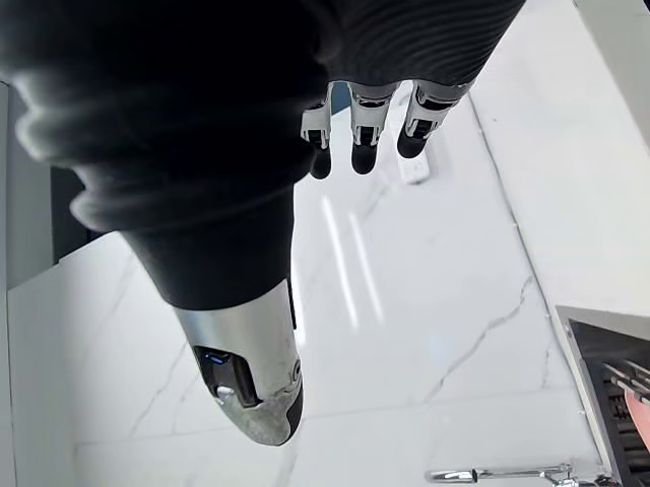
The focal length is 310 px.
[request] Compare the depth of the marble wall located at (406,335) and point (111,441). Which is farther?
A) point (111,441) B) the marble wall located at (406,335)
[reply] A
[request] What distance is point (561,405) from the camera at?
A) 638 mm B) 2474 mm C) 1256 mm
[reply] A
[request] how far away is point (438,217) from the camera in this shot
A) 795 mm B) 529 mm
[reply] A
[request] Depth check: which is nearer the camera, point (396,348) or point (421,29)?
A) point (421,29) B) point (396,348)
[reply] A
